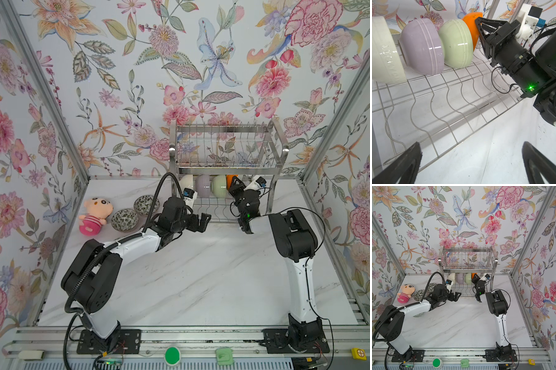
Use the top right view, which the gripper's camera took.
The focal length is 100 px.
[INFO] forward distance from the fingertips along the tool axis to the orange bowl at [470, 24] (mm): 241
[INFO] forward distance from the fingertips along the tool axis to the dish rack at [437, 95] (mm): 179
[INFO] the dish rack at [437, 95] horizontal offset from tool tip (mm; use signs: + is right): -89
